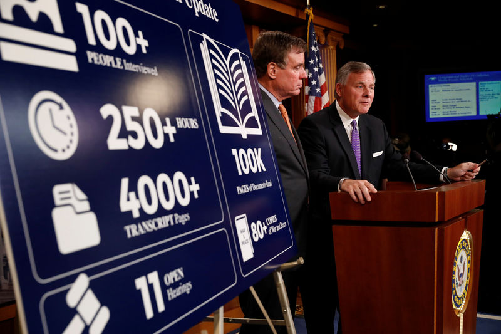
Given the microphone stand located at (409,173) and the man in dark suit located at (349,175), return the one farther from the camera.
Looks like the man in dark suit.
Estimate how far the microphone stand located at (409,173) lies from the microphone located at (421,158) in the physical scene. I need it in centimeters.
Straight line: 24.4 centimeters.
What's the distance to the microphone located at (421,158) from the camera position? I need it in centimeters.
Its depth is about 331.1 centimeters.
